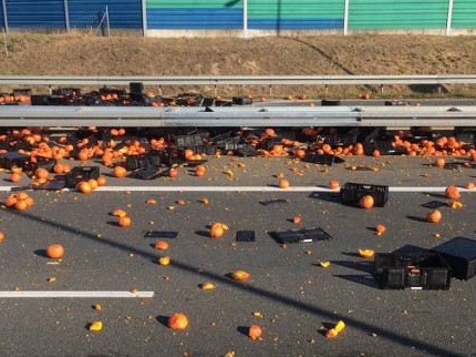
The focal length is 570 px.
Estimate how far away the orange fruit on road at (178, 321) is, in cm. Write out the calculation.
Edge pixels: (167, 322), (189, 322)
True size ≈ 19.8 cm
Apparent size = 189 − 167 = 22 px
Depth = focal length × true size / apparent size = 570 × 19.8 / 22 = 513.0 cm
